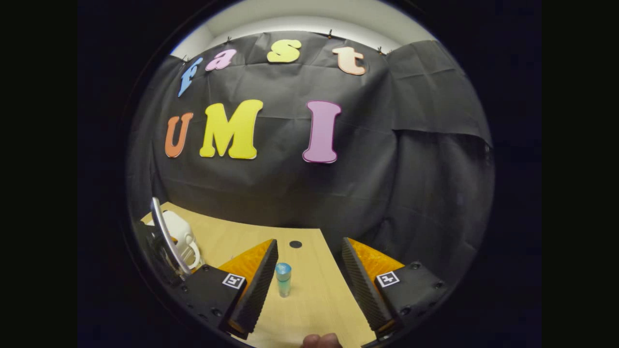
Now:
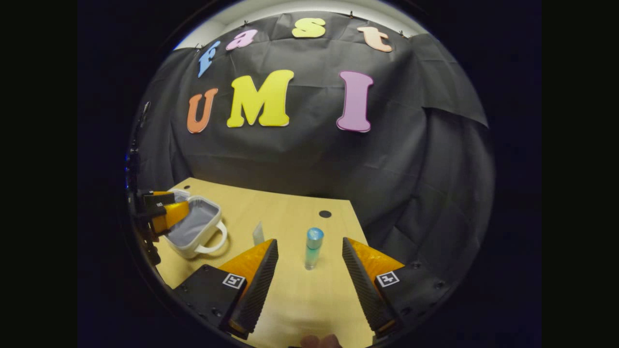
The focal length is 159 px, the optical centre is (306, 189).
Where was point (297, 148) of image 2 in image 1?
[265, 180]
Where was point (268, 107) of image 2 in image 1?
[237, 138]
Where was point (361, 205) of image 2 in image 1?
[332, 233]
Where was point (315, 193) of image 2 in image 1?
[285, 224]
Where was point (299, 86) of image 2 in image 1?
[267, 118]
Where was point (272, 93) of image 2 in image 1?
[241, 124]
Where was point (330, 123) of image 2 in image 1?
[296, 155]
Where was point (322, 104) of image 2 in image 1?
[289, 136]
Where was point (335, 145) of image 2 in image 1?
[302, 177]
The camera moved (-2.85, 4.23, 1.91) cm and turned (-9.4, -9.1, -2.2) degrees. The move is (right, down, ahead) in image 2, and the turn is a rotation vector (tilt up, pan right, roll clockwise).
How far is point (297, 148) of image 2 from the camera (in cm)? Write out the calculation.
Match in image 1: (265, 180)
Lens distortion: too large to triangulate
Depth by eye ≈ 73.0 cm
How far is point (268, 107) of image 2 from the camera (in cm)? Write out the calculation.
Match in image 1: (237, 138)
Lens distortion: too large to triangulate
Depth by eye ≈ 65.4 cm
